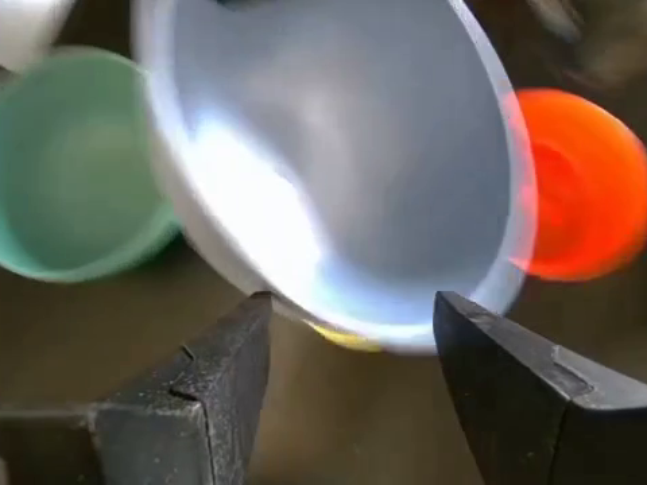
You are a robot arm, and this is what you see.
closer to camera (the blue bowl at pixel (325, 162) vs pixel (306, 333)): The blue bowl at pixel (325, 162)
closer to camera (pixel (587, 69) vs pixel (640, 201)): Pixel (640, 201)
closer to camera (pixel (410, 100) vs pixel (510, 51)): Pixel (410, 100)
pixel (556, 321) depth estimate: 30.3 centimetres
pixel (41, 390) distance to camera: 31.4 centimetres
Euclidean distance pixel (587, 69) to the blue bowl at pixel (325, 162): 26.6 centimetres
